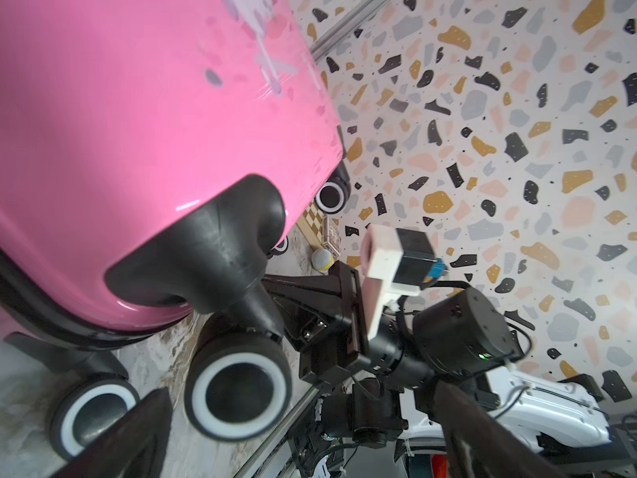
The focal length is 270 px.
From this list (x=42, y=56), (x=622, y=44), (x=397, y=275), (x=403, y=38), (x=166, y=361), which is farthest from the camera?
(x=403, y=38)

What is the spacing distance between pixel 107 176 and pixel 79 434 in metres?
0.217

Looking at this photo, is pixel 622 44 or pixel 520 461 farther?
pixel 622 44

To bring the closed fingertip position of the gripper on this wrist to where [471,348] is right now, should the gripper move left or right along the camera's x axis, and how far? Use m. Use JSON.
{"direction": "right", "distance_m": 0.127}

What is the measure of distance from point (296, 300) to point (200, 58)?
0.175 m

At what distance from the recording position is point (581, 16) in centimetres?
54.1

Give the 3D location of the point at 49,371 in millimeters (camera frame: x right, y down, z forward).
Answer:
(-221, 101, 204)

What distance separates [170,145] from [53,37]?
3.0 centimetres

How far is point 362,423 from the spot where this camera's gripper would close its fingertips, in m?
0.363

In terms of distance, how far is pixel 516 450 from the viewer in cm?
6.6

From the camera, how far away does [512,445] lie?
67 mm

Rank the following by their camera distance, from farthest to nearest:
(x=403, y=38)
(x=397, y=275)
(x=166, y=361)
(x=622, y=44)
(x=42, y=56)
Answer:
(x=403, y=38) → (x=622, y=44) → (x=166, y=361) → (x=397, y=275) → (x=42, y=56)

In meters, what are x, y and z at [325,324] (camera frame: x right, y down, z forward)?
(0.005, 0.067, 0.224)

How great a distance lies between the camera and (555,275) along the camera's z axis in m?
0.581

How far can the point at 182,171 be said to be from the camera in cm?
7.7

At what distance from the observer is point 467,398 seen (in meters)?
0.085

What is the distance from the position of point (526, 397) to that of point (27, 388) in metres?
0.478

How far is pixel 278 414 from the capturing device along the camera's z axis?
125 millimetres

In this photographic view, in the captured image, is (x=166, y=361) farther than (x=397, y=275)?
Yes

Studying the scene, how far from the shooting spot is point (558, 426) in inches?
12.32

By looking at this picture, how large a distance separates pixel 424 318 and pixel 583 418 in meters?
0.256

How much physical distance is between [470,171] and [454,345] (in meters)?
0.520

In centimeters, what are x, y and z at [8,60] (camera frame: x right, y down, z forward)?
(-7.0, -3.8, 5.8)

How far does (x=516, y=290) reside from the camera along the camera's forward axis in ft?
1.999

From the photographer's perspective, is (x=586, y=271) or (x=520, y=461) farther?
(x=586, y=271)

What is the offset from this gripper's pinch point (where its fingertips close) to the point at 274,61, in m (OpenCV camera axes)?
(-0.015, -0.126, 0.026)

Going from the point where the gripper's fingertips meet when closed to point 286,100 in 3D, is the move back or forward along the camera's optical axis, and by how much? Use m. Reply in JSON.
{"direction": "forward", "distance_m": 0.031}
